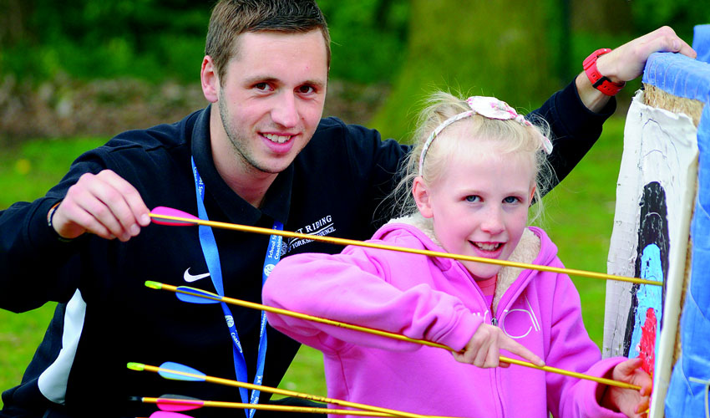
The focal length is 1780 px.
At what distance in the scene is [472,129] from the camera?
4.96 m

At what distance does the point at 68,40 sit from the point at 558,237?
12126mm

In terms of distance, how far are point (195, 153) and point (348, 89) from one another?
59.5ft

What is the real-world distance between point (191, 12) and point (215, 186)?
20.7 metres

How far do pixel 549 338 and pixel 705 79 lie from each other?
5.04 ft

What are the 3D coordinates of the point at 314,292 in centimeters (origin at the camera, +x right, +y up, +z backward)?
(-10, -20, -423)

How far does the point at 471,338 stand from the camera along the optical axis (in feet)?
13.2

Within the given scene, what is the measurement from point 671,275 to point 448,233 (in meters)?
1.26

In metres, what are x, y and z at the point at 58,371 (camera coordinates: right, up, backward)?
(-0.92, -0.50, -5.50)

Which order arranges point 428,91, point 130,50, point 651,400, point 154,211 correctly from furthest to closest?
1. point 130,50
2. point 428,91
3. point 154,211
4. point 651,400

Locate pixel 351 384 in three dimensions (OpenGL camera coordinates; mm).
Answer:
(-10, -475, -4801)

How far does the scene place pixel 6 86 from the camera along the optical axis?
20937 mm

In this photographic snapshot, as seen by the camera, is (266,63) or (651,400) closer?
(651,400)

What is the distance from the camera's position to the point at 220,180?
562 cm

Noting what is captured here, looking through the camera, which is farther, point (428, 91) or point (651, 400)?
point (428, 91)

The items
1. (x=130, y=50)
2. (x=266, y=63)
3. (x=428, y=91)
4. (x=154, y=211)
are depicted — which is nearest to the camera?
(x=154, y=211)

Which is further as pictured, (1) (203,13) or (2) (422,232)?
(1) (203,13)

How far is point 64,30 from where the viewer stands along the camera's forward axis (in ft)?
81.3

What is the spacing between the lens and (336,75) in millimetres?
24469

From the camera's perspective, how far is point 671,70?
4.11m

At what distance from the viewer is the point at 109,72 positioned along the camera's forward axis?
2320cm

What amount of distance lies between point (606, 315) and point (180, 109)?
57.9 feet

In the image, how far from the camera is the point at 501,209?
15.6 ft
